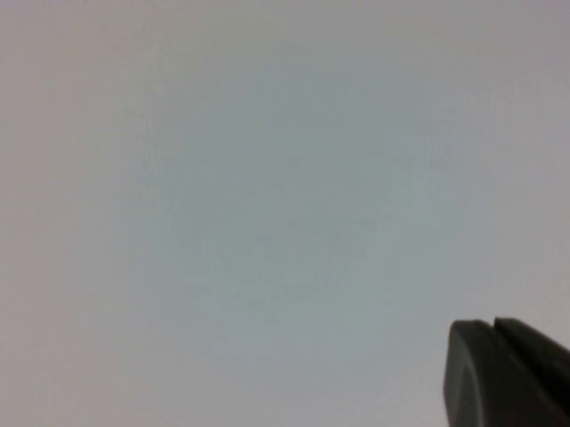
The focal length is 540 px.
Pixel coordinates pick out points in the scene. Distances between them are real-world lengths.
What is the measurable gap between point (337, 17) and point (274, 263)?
15.8cm

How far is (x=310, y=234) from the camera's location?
33.5 centimetres

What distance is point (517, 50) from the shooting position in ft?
1.097

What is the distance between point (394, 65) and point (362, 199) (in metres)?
0.085

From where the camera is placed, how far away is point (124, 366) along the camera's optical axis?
0.339 m

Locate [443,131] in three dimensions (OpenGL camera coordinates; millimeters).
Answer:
(100, 58, -334)

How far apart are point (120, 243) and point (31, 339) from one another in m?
0.082

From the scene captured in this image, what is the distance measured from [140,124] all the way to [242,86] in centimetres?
6.9

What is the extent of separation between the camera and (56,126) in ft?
1.125

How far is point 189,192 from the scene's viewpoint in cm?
33.9

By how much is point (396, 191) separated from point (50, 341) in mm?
236

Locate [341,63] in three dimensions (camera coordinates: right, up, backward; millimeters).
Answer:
(37, 101, -336)

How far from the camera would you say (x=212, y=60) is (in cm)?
34.0

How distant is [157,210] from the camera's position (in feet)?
1.116

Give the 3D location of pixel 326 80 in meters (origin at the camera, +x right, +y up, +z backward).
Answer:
(0.028, 0.090, -0.336)

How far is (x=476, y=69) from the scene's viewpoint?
33.4 centimetres

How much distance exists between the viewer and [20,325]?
34.3cm

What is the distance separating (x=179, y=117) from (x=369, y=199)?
0.424 ft
